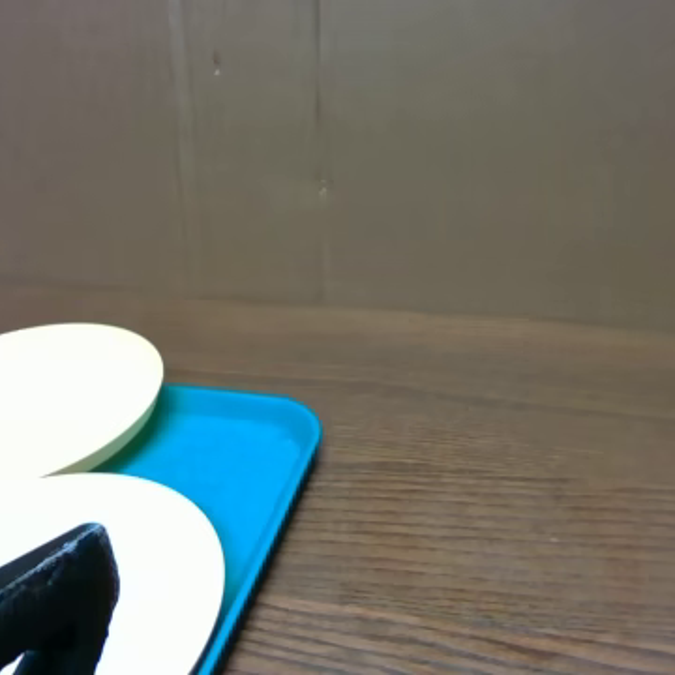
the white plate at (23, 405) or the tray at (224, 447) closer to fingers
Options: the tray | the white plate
the tray
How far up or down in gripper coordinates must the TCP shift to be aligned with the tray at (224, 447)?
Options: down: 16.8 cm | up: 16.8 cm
down: 16.8 cm
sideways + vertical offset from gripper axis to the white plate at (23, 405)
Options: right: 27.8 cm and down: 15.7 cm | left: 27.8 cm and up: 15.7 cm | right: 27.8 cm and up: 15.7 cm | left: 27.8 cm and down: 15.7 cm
left: 27.8 cm and down: 15.7 cm
